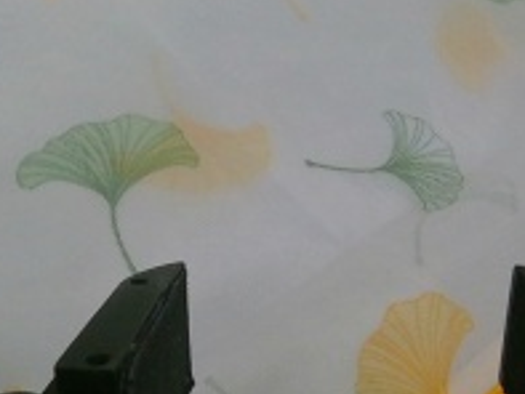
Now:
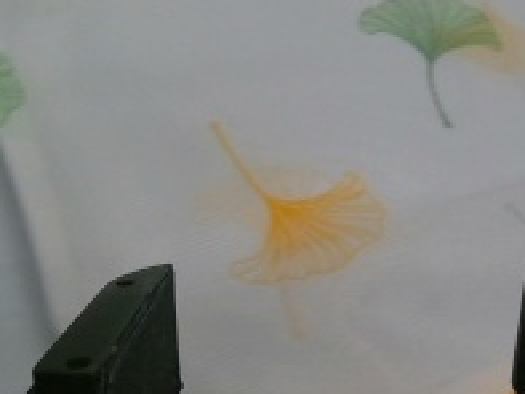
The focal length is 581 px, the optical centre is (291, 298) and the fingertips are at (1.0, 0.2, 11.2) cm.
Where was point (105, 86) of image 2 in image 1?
out of view
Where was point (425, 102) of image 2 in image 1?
[108, 256]
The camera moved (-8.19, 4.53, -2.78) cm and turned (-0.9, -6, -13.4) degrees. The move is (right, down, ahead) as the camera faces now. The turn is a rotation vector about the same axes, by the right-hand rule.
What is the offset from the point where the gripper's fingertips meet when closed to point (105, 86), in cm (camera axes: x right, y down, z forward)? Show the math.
In image 1: out of view, so can't triangulate
Depth ≈ 18.7 cm
Right of the camera = (x - centre x) × depth / focal length = (105 - 291) × 18.7 / 581 = -6.0 cm
Down from the camera = (y - centre y) × depth / focal length = (86 - 298) × 18.7 / 581 = -6.8 cm
Offset = (right, down, depth) - fingertips = (-6.0, -6.8, 18.7) - (1.0, 0.2, 11.2) = (-7.0, -7.0, 7.5) cm
Between the fingers? no
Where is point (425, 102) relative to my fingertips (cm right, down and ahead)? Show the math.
In image 1: (108, 256)
Lens distortion: small
With the camera's turn undone = (108, 256) rotated by (0.9, 6, 13.4) degrees = (187, 215)
Disparity in x = 187 - 425 = -238 px
Pixels from centre = 187 - 291 = -104 px
Depth = (focal length × move right - pixels from centre × move ahead) / disparity = (581 × (-8.19) - (-104) × (-2.78)) / (-238) = (-4758.39 - 289.12) / (-238) = -5047.51 / (-238) = 21.2 cm
Right of the camera = (x - centre x) × depth / focal length = (425 - 291) × 21.2 / 581 = 4.9 cm
Down from the camera = (y - centre y) × depth / focal length = (102 - 298) × 21.2 / 581 = -7.2 cm
Offset = (right, down, depth) - fingertips = (4.9, -7.2, 21.2) - (1.0, 0.2, 11.2) = (3.9, -7.4, 10.0) cm
Between the fingers? no
